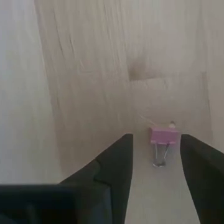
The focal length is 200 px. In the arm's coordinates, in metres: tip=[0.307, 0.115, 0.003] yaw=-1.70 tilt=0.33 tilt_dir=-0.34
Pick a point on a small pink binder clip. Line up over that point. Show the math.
Small pink binder clip: at (163, 137)
Spot straight below the gripper: (155, 141)
Gap right in the image ≈ 0.005 m
Gap up in the image ≈ 0.003 m
Image right, in the arm's axes = (cos(yaw), sin(yaw)) = (cos(-1.70), sin(-1.70)) = (-0.129, -0.992)
Image up, in the arm's axes = (-sin(yaw), cos(yaw)) = (0.992, -0.129)
Move = gap right × image right + gap up × image up = 0.005 × (-0.129, -0.992) + 0.003 × (0.992, -0.129) = (0.002, -0.005) m
Target = tip + move = (0.307, 0.115) + (0.002, -0.005) = (0.309, 0.110) m
Distance to move = √(0.002² + (-0.005)²) = 0.005 m
Already lined up (within 0.02 m)? 0.005 < 0.02, so yes
